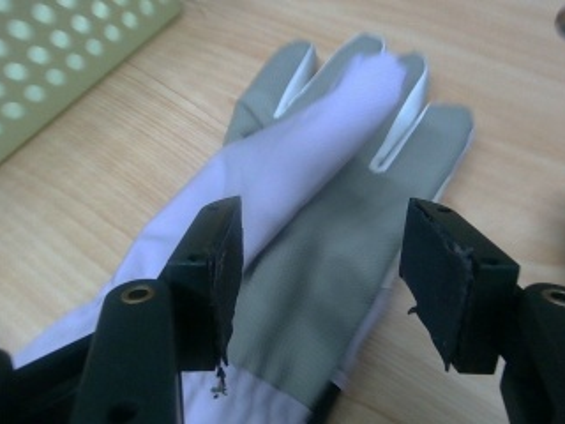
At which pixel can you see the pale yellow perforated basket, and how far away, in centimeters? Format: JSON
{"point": [7, 98], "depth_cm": 20.5}
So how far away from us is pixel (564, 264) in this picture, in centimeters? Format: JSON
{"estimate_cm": 16.5}
